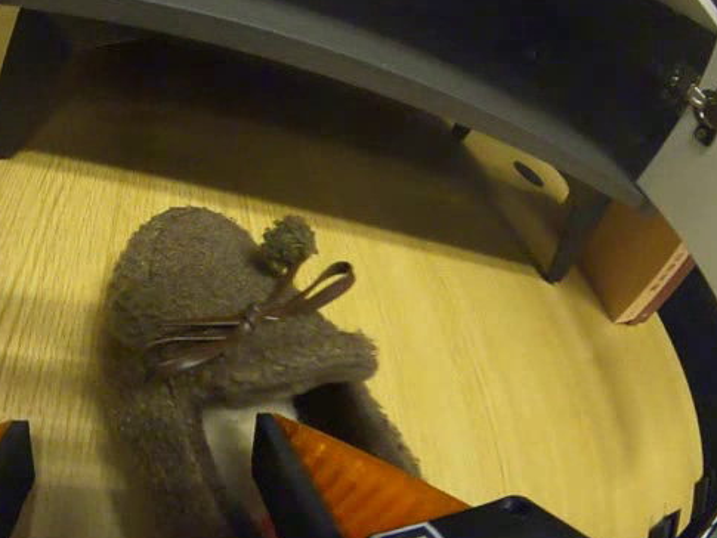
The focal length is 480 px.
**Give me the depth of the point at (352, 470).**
Approximately 114 millimetres

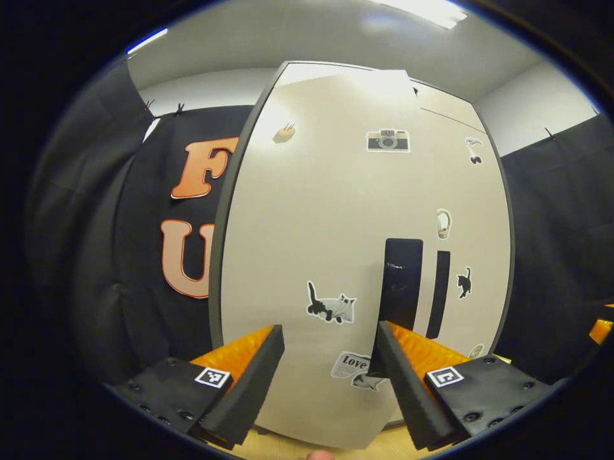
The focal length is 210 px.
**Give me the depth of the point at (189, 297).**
Approximately 701 millimetres

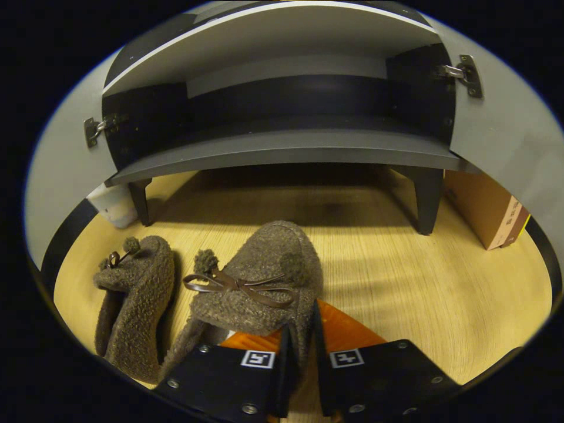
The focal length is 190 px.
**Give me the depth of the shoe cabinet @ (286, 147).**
Approximately 163 millimetres

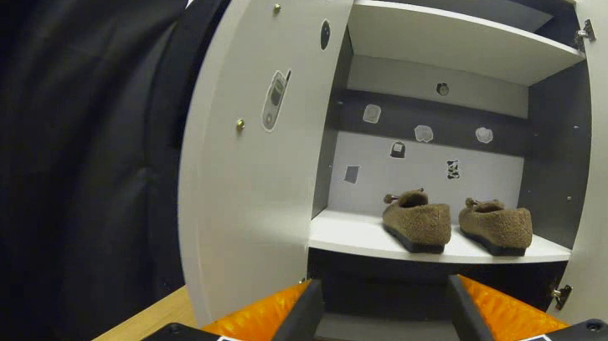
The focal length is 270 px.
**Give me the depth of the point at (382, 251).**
Approximately 375 millimetres

